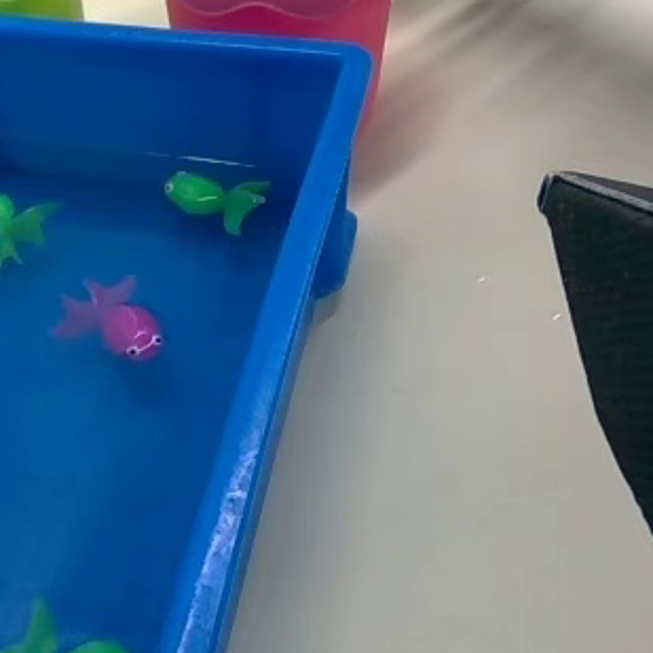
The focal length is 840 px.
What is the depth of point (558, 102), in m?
0.385
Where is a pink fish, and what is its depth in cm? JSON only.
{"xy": [129, 330], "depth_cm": 27.5}
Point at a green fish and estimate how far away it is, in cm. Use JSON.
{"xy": [195, 193], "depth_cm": 31.7}
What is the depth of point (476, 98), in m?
0.390
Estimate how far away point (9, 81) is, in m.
0.328
